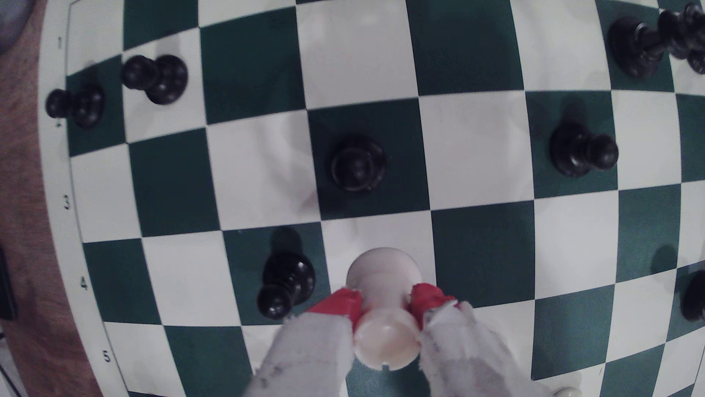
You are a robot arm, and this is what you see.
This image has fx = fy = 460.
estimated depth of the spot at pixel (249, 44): 5.6 in
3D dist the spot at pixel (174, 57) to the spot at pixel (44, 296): 5.6 in
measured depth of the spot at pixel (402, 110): 5.8 in
